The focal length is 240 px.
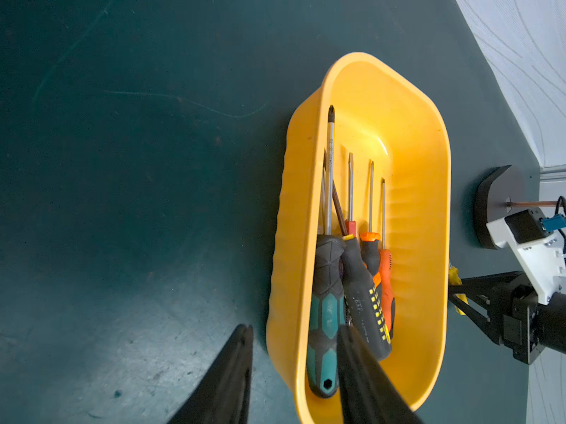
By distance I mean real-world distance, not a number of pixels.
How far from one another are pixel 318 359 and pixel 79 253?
15.2 centimetres

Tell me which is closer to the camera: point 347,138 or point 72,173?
point 72,173

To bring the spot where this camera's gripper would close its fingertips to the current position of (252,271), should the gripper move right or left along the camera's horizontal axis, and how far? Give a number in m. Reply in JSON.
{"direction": "left", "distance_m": 0.029}

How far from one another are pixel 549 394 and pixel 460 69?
695mm

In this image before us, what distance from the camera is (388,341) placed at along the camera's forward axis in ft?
0.628

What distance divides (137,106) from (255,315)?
15.5cm

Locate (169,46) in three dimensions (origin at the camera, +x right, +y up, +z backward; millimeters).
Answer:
(-74, 102, -159)

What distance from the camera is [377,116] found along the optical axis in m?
0.217

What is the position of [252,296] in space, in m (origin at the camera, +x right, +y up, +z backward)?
(-0.023, -0.060, -0.183)

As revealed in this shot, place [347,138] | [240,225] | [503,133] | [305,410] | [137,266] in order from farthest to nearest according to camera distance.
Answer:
[503,133] > [347,138] > [240,225] > [137,266] > [305,410]

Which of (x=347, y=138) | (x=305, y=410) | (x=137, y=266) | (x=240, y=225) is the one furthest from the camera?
(x=347, y=138)

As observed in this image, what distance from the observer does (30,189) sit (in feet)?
0.415

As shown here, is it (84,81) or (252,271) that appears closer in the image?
(84,81)

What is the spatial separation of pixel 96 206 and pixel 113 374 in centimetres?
8.9

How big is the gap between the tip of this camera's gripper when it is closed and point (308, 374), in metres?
0.087

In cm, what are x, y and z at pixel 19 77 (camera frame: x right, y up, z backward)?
(-13.1, 6.3, -12.5)

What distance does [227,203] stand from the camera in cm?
17.5

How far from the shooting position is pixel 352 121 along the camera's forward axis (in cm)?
22.7

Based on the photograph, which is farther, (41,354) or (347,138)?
(347,138)

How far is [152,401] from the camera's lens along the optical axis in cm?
15.1

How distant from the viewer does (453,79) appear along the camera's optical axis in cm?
35.7

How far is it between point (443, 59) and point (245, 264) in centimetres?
40.7

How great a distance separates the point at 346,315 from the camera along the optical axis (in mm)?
191

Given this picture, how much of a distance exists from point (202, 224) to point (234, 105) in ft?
0.281

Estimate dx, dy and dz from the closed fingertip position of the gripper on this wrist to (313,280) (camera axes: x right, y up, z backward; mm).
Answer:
(17, 3, -74)

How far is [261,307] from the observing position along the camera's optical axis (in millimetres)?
187

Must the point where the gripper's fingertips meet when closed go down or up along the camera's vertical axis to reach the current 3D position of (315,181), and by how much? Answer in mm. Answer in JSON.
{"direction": "up", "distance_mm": 65}
